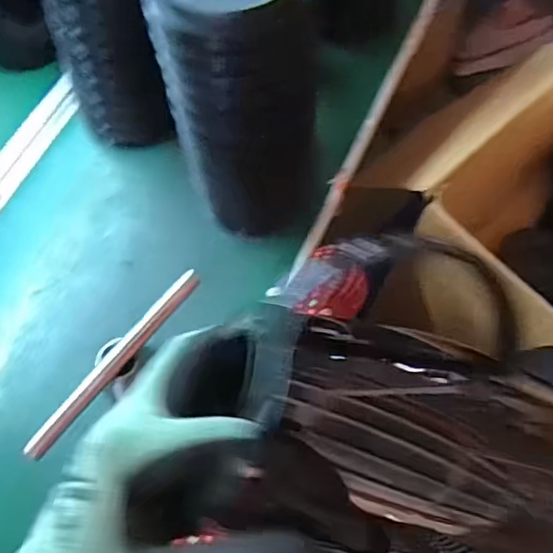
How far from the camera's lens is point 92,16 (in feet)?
1.902

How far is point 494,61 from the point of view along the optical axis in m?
1.635

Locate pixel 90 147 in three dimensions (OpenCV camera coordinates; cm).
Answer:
(-21.8, -15.2, 69.3)

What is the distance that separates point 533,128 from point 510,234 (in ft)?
0.681

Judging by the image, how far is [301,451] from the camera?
27.0 centimetres

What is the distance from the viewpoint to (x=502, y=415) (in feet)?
0.870

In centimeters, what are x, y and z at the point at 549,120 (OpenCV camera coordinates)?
(44.2, -25.3, 92.2)

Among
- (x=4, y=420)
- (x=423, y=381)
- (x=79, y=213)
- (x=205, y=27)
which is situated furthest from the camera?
(x=79, y=213)

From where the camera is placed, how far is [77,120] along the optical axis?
0.710 meters

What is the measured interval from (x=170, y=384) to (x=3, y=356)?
413 mm

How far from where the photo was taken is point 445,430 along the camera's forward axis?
26.9 cm

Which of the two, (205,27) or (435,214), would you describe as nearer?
(205,27)

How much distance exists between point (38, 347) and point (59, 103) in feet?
0.972

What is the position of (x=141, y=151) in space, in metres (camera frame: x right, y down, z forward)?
(-0.159, -0.147, 0.692)

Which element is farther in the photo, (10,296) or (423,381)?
(10,296)

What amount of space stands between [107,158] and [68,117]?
0.078m

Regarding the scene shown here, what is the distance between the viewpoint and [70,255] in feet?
2.074

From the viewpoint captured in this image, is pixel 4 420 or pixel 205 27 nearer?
pixel 205 27

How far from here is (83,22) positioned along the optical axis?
0.587 metres

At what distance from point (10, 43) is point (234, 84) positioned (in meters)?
0.417

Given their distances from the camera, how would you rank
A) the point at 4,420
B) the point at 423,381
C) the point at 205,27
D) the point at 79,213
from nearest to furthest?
the point at 423,381 < the point at 205,27 < the point at 4,420 < the point at 79,213

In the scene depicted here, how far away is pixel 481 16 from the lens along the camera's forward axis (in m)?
1.588

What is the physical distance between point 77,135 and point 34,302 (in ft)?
0.702
